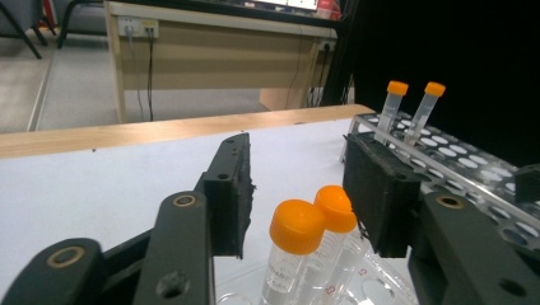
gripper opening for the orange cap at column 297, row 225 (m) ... 0.020
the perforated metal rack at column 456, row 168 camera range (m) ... 0.276
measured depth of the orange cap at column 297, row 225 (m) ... 0.104
